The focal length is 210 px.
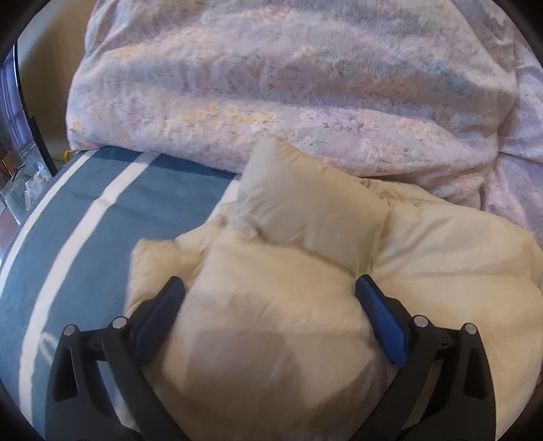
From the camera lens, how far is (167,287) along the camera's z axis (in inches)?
3.60

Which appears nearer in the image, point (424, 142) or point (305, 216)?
point (305, 216)

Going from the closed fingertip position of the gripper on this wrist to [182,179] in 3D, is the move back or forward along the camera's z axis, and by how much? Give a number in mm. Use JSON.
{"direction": "forward", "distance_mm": 57}

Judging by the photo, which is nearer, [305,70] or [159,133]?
[305,70]

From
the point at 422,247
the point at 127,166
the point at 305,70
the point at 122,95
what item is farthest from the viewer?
the point at 127,166

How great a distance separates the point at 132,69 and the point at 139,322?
0.228 m

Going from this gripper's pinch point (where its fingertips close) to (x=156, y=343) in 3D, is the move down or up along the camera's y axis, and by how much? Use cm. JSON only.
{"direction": "down", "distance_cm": 1.8}

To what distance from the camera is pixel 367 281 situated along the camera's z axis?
0.321 ft

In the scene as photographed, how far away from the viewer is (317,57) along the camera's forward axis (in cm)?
12.1

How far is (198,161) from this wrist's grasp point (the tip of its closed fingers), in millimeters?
126

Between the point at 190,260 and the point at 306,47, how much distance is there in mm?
175

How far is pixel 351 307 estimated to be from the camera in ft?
0.307

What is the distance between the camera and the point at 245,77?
0.467 ft

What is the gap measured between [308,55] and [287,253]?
0.479ft

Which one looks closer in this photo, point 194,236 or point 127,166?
point 194,236

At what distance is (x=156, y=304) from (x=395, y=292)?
0.126 metres

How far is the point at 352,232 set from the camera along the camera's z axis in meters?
0.106

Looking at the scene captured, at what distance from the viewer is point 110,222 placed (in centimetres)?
14.8

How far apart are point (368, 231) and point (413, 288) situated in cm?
4.5

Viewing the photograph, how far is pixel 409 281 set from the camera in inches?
3.94

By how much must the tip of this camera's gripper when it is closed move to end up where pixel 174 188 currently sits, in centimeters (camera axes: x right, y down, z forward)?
(-9.0, -6.5, 4.8)

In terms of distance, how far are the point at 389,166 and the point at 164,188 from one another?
200mm

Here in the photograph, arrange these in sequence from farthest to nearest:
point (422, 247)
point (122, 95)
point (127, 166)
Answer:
point (127, 166)
point (122, 95)
point (422, 247)

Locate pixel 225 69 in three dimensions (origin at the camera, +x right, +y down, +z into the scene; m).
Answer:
(-0.038, -0.126, 0.138)

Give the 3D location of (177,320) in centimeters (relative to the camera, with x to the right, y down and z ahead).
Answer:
(-4.5, 4.8, 8.6)

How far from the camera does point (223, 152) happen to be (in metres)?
0.168

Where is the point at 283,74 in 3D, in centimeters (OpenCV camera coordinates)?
(1.0, -11.6, 13.6)
